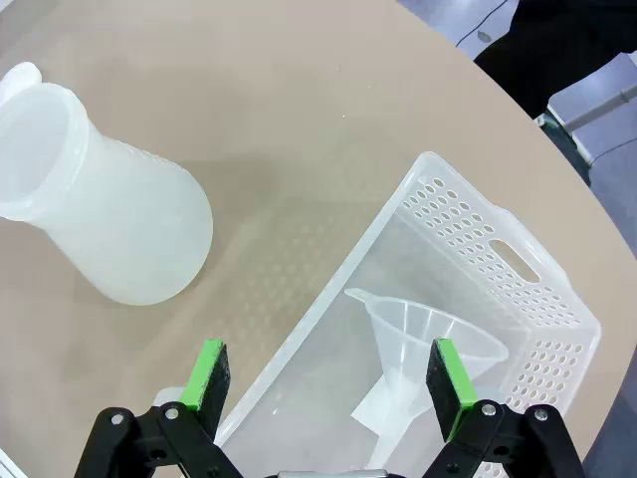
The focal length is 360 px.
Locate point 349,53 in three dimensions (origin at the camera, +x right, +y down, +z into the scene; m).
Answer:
(0.027, -0.176, 0.297)

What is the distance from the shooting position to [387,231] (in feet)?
0.92

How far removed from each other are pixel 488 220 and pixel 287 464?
23.1cm

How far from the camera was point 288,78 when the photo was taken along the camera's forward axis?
0.927 feet

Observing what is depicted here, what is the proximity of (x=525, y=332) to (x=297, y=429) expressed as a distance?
0.730ft

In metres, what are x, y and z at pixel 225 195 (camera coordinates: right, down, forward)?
(-0.071, -0.038, 0.261)

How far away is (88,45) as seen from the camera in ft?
0.83

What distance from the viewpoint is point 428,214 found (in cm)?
26.7

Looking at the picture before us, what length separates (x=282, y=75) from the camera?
28.2 cm

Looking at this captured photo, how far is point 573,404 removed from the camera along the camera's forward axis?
29.8cm

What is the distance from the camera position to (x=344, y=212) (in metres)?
0.28

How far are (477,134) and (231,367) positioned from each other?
29.5 cm

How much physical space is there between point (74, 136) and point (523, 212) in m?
0.35

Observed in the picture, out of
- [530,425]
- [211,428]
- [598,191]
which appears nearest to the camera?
[530,425]

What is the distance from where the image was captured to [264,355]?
0.25 metres

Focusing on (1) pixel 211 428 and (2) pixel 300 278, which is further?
(2) pixel 300 278

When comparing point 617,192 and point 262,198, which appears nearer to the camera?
point 262,198

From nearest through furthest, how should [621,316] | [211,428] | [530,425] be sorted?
[530,425]
[211,428]
[621,316]

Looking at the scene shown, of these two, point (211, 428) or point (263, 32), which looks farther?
point (263, 32)

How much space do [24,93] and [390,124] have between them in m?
0.27

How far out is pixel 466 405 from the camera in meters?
0.09

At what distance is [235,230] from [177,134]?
0.298 feet

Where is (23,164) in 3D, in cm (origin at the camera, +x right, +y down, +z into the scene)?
(-9.5, -2.6, 8.5)
